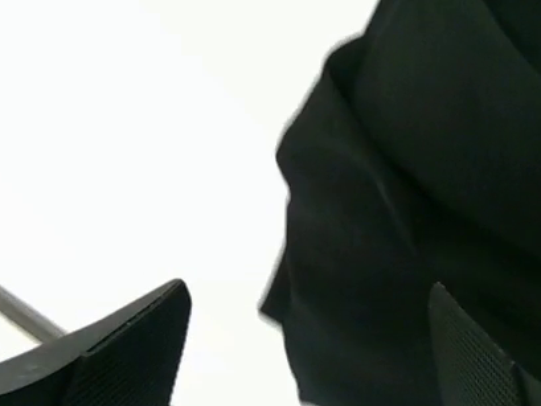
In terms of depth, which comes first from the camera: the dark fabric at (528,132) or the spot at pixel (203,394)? the dark fabric at (528,132)
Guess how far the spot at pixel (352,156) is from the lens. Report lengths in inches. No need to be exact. 8 inches
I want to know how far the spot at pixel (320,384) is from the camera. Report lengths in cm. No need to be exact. 25 centimetres
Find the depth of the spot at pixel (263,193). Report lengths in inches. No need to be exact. 11 inches
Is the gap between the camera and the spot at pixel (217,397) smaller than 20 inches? yes
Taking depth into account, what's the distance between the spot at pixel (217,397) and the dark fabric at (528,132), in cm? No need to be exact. 26 centimetres
